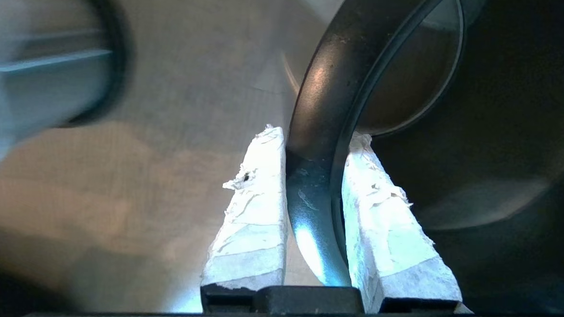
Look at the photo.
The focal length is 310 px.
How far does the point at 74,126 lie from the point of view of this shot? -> about 45.1 centimeters
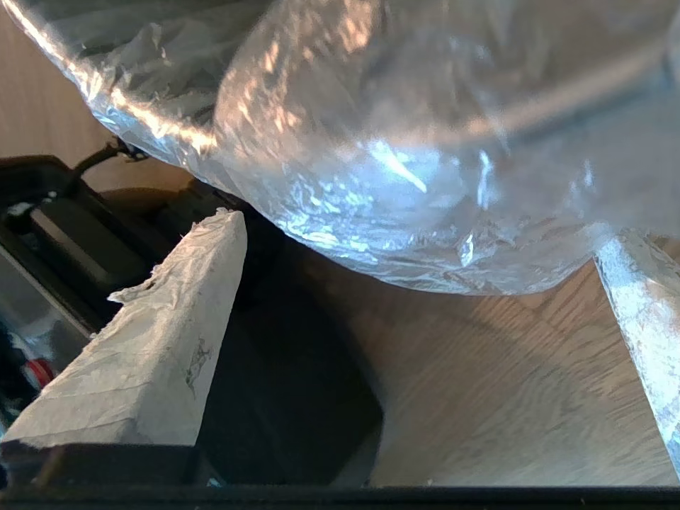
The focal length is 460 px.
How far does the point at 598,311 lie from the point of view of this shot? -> about 34.9 centimeters
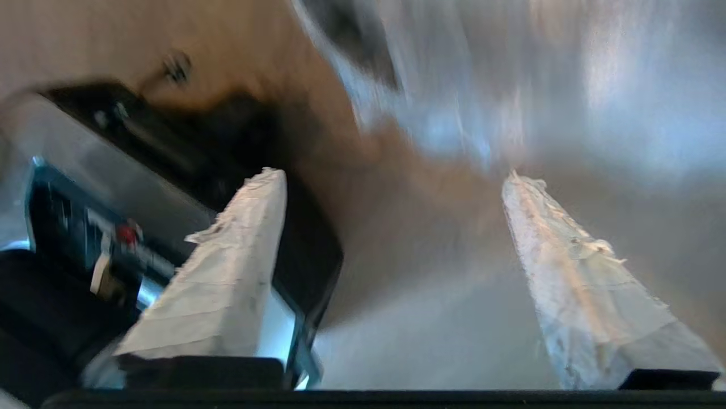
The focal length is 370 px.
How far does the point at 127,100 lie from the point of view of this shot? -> about 42.7 centimeters
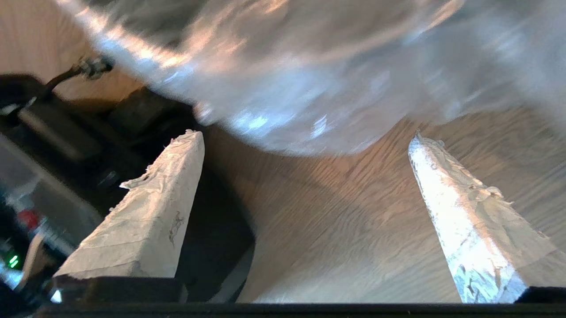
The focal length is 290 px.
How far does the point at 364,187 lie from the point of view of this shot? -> about 41.8 centimeters
